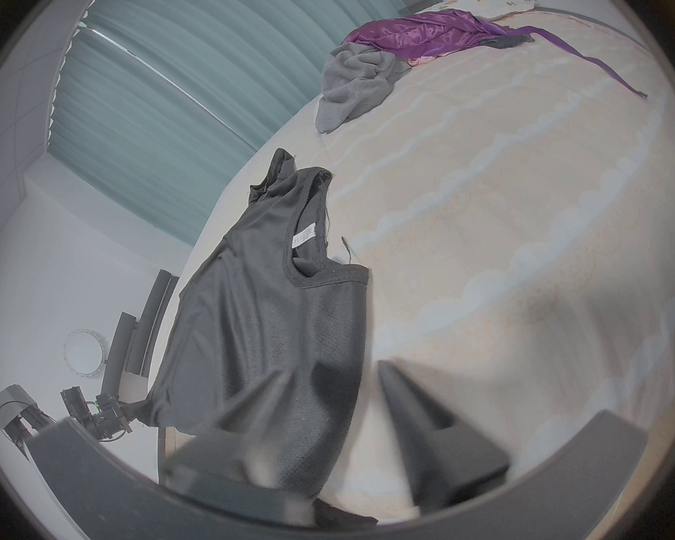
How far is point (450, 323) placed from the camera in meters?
0.088

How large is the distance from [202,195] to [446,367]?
2.261 meters

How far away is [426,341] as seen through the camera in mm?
92

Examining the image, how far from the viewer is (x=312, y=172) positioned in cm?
22.3

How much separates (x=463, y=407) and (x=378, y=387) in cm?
4.4

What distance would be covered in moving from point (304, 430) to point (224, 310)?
0.711ft

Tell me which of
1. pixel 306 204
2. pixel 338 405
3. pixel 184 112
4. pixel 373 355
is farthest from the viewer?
pixel 184 112

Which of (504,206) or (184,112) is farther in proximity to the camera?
(184,112)

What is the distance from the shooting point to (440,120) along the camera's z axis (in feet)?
0.501

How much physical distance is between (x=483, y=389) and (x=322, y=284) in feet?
0.384

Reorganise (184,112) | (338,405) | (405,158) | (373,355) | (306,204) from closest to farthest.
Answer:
(338,405)
(373,355)
(405,158)
(306,204)
(184,112)

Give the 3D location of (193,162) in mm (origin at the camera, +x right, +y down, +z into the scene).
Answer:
(-1303, -973, 1339)

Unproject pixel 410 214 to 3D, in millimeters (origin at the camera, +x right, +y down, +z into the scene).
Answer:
(53, -40, 132)

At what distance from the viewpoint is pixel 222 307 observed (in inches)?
9.53

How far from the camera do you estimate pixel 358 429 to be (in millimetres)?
84

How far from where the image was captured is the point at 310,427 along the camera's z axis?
0.071 meters

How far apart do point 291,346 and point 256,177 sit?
60.1 cm

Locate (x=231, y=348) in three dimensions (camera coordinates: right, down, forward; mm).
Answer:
(-115, 86, 186)

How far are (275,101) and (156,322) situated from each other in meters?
2.371

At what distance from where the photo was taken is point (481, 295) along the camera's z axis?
0.273 ft

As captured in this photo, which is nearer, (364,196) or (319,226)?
(364,196)

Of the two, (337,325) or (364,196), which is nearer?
(337,325)

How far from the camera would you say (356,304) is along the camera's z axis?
0.122m
